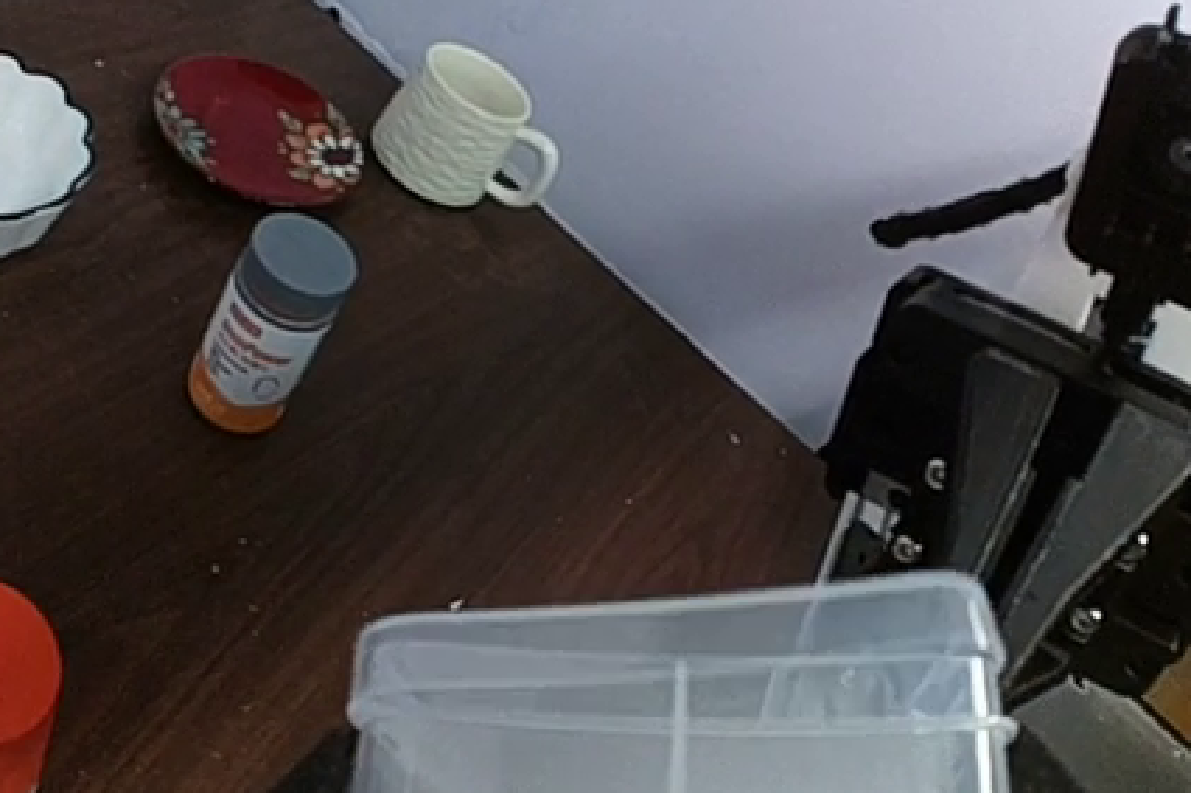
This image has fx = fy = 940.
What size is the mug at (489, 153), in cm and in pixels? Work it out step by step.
Real span ≈ 13.3 cm
Endpoints: (402, 89), (542, 192)
Span in the image = √((542 - 402)² + (192 - 89)²) = 174 px
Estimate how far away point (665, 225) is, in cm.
80.6
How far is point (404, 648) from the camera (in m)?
0.080
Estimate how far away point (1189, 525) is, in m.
0.176
